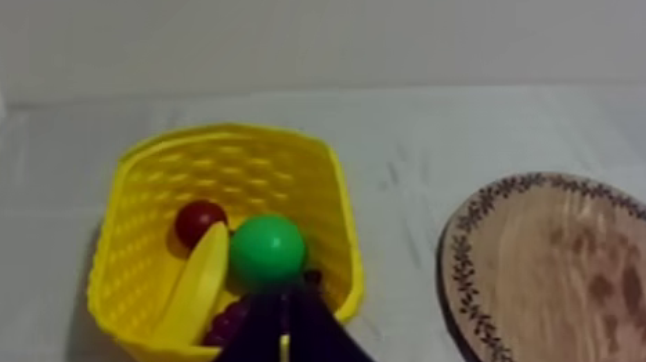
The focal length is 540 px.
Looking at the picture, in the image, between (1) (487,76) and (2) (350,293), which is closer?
(2) (350,293)

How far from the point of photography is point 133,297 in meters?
0.404

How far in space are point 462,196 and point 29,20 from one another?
23.01 inches

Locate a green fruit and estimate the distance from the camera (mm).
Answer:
[266,249], 435 mm

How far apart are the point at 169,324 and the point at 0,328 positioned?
0.179 meters

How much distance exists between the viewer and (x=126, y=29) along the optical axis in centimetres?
63.7

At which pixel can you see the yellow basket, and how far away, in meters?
(125, 259), 0.405 meters

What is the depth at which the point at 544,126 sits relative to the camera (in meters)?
0.684

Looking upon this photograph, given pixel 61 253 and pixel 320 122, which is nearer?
pixel 61 253

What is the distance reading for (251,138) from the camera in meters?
0.485

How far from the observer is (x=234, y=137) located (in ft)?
1.583

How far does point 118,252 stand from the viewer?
1.291 ft

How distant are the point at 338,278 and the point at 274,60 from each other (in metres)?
0.373

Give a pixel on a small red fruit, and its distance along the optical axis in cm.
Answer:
(199, 221), 47.1 cm

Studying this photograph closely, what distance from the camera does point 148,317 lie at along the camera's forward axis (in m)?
0.424

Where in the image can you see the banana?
[199, 292]

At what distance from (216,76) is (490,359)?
0.491 metres

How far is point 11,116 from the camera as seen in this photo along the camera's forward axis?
65.7 centimetres

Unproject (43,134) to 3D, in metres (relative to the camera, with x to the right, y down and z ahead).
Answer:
(-0.363, -0.059, 0.629)

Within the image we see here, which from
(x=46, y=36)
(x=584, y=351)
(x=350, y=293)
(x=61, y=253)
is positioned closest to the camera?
(x=350, y=293)

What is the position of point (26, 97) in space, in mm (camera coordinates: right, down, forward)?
(-417, -117, 669)
